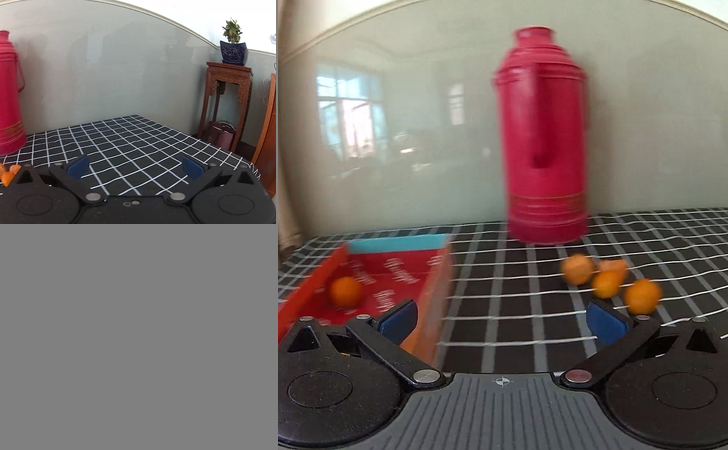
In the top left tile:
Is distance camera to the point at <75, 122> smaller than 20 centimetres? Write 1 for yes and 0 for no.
0
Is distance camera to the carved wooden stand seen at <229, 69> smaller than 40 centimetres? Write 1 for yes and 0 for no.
0
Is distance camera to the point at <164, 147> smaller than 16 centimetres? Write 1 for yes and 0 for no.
0
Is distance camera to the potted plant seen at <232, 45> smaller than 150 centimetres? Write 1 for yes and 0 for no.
1
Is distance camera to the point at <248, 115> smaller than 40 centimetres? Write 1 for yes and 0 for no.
0
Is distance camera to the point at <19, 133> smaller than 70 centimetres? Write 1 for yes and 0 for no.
1
